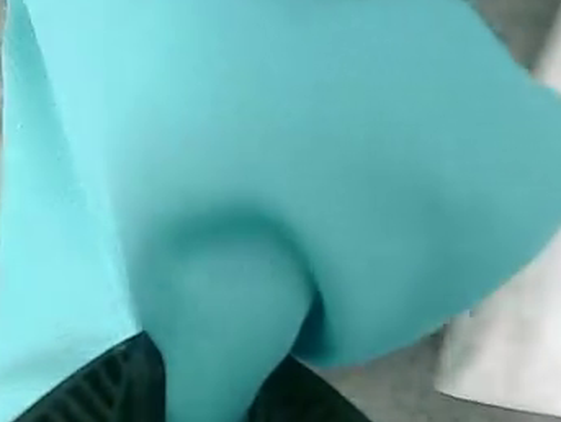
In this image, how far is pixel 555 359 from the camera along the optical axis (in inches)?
8.55

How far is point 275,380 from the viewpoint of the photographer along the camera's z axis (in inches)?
4.83

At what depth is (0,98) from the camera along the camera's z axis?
0.213 m

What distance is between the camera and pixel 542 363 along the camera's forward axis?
21.8cm

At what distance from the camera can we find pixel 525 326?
217 mm

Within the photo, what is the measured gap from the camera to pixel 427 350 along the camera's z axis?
0.238 meters

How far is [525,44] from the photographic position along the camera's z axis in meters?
0.214
